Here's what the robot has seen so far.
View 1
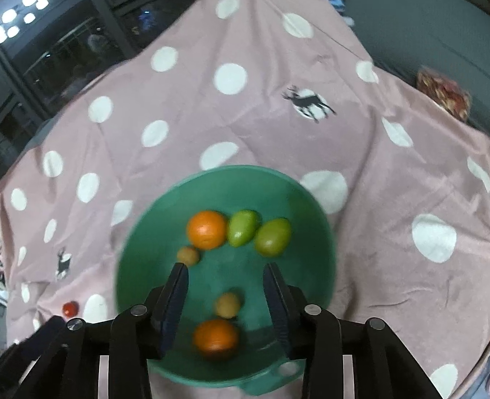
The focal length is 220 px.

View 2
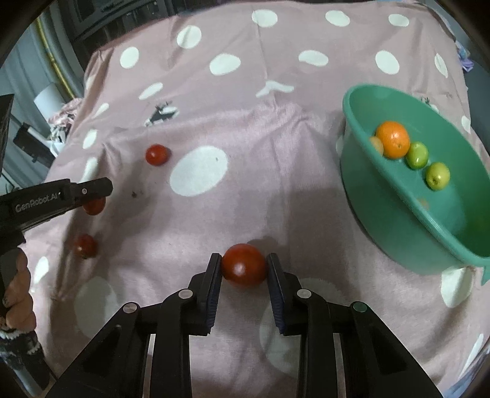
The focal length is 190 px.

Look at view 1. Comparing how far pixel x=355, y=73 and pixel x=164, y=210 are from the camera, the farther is pixel x=355, y=73.
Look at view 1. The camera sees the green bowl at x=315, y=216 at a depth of 0.174 m.
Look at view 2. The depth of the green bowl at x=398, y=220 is 0.083 m.
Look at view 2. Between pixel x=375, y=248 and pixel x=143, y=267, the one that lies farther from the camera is pixel x=143, y=267.
